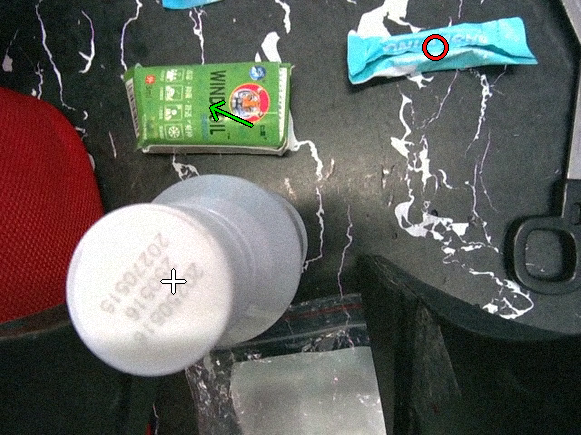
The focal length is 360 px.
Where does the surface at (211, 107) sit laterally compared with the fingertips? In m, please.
left: 0.022
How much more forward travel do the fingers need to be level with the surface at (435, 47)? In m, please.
0.060
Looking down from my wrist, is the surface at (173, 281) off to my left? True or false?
true
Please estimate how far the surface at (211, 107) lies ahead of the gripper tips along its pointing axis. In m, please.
0.037
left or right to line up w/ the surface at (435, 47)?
right
